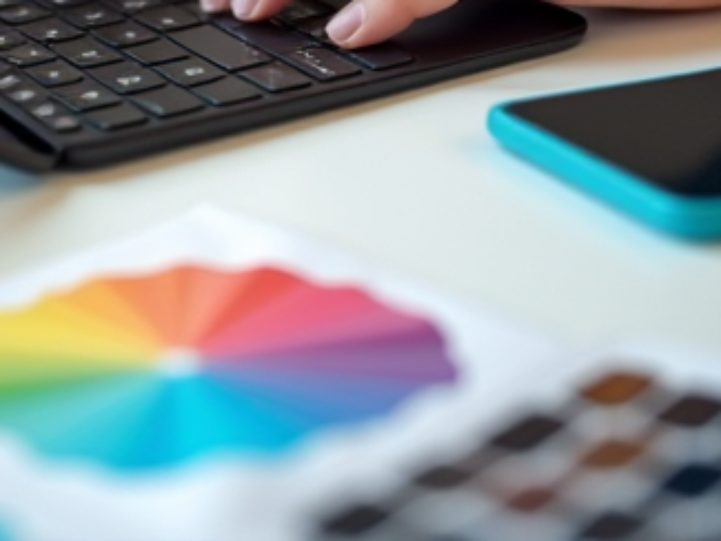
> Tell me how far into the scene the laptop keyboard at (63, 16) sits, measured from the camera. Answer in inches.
28.7 in
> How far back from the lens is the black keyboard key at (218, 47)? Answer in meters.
0.693 m
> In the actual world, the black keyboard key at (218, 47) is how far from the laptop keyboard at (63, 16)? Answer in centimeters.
5.8 cm
